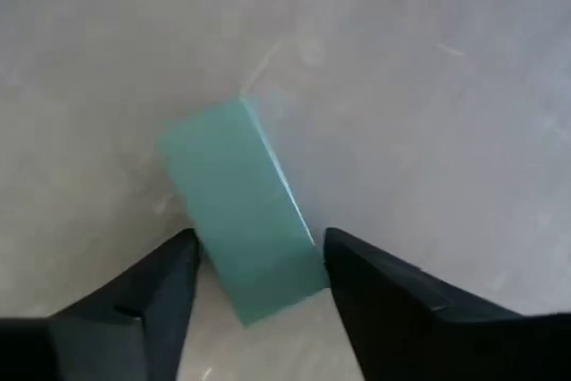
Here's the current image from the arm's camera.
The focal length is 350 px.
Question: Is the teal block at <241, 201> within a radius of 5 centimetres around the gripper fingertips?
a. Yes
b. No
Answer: a.

